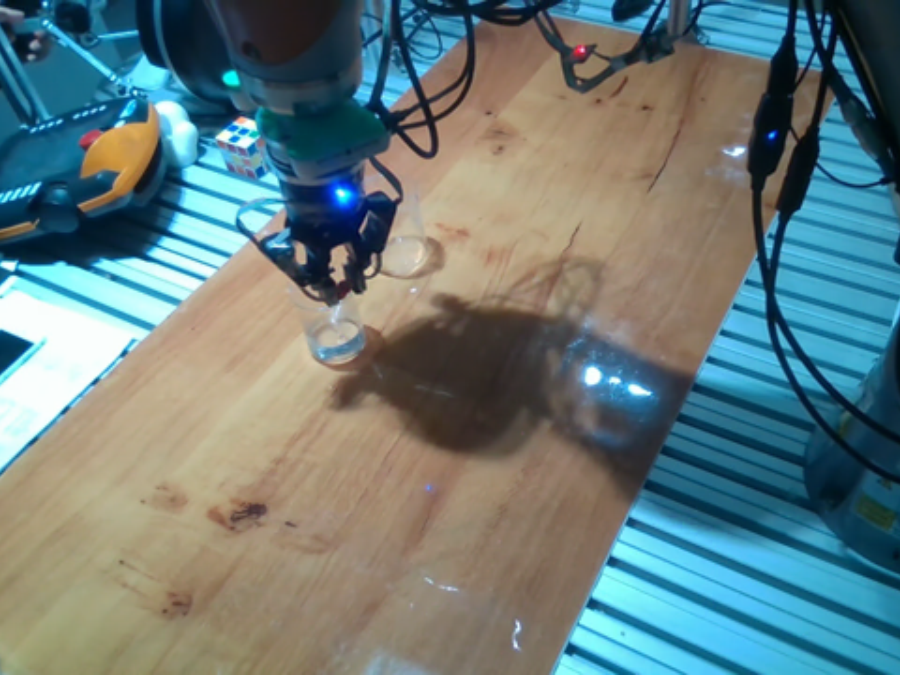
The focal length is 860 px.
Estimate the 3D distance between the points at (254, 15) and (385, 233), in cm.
29.1
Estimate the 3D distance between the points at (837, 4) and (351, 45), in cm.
36.8
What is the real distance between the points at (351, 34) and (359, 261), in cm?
26.4
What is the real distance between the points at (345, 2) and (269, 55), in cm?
6.9
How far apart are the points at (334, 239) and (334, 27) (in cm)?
24.2
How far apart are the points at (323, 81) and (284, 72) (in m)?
0.031
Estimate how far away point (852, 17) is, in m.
0.481
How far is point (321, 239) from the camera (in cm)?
81.3
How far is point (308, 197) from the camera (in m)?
0.763
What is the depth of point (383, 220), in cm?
85.7
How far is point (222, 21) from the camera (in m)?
0.626
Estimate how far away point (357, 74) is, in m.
0.701
